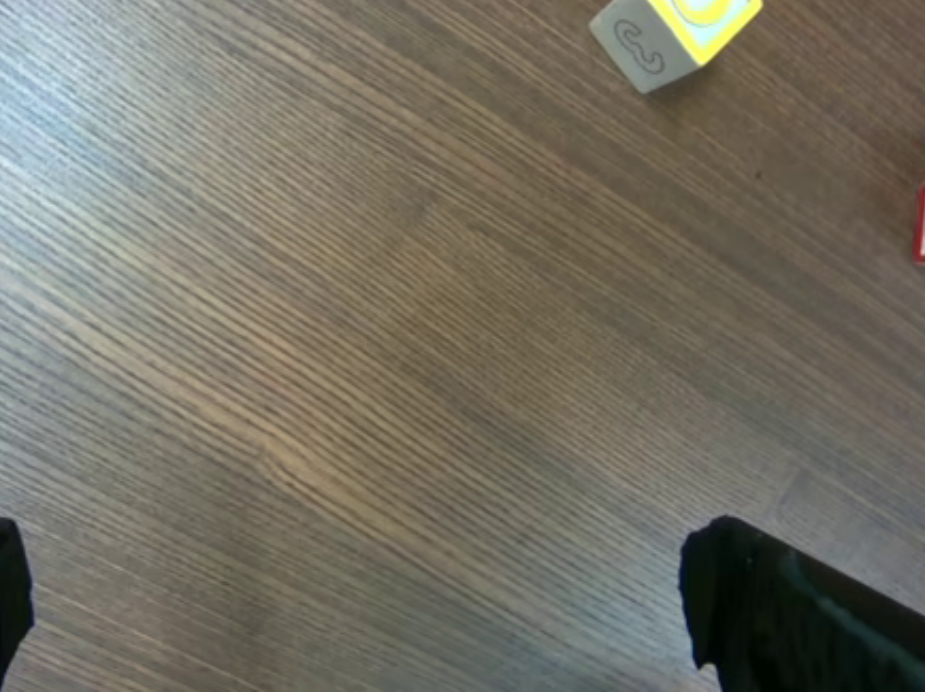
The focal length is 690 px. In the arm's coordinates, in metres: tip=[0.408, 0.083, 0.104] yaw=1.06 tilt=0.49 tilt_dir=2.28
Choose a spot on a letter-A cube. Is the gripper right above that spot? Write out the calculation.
Letter-A cube: pixel (691, 1)
Where the gripper would land: (296, 420)
Error right in the image ≈ 0.111 m
Error up in the image ≈ 0.124 m
Image right, in the arm's axes = (cos(yaw), sin(yaw)) = (cos(1.06), sin(1.06)) = (0.489, 0.872)
Image up, in the arm's axes = (-sin(yaw), cos(yaw)) = (-0.872, 0.489)
Move = error right × image right + error up × image up = 0.111 × (0.489, 0.872) + 0.124 × (-0.872, 0.489) = (-0.054, 0.157) m
Goal = tip + move = (0.408, 0.083) + (-0.054, 0.157) = (0.354, 0.240) m
Length of the move = √((-0.054)² + 0.157²) = 0.166 m
Lined up (within 0.02 m)? 0.166 ≥ 0.02, so no
